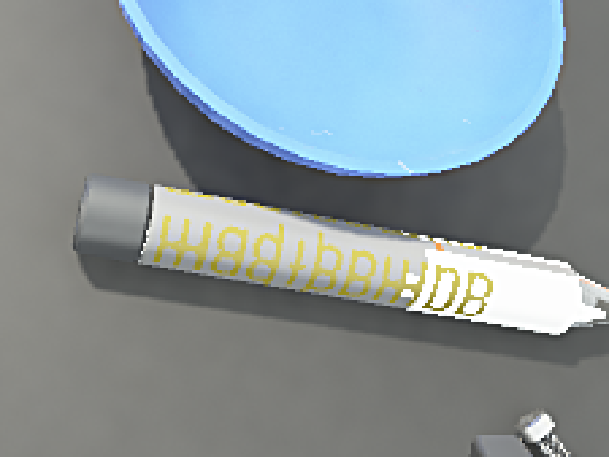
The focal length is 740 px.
- distance camera the point at x=512, y=41
Report lengths in inches.
- 7.8 inches
- how far is the point at x=469, y=339 from the marker at x=336, y=258 in real life
Report lengths in inches.
- 1.8 inches
- For this image, determine the depth of the marker at x=336, y=258. Report lengths in inches.
- 6.4 inches
